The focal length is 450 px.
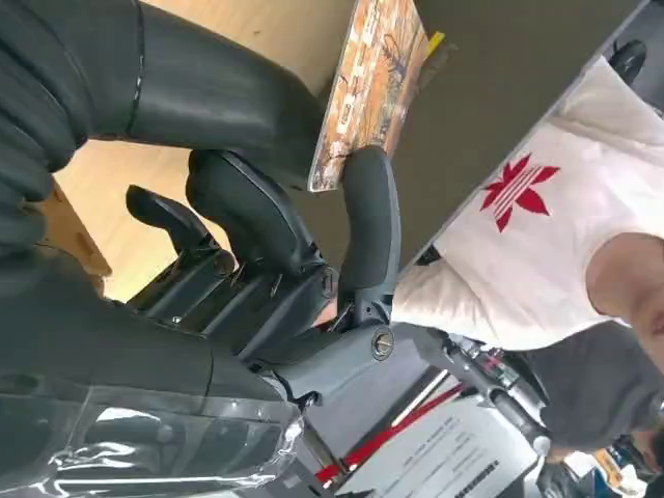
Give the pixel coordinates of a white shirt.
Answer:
[558, 229]

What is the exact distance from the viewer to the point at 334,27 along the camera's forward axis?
46.2 centimetres

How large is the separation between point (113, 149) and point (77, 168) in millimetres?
33

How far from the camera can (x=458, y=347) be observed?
211.4 cm

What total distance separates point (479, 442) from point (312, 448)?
18.322 feet

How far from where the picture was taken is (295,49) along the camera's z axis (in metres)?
0.448

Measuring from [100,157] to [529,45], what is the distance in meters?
0.360

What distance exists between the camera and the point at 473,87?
347 mm

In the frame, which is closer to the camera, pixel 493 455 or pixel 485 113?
pixel 485 113

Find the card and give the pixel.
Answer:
(368, 87)

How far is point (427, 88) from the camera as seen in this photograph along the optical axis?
0.383m

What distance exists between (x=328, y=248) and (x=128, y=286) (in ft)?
0.860

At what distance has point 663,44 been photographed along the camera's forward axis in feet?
6.641

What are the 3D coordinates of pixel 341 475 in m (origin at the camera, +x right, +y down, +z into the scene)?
(0.044, 0.951, 1.865)

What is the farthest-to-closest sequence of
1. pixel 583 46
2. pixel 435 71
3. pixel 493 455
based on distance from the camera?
1. pixel 493 455
2. pixel 435 71
3. pixel 583 46

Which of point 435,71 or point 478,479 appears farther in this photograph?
point 478,479

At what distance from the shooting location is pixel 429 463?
6.835m

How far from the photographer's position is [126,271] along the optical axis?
503 mm

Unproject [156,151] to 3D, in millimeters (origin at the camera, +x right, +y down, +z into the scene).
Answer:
(-163, -90, 427)
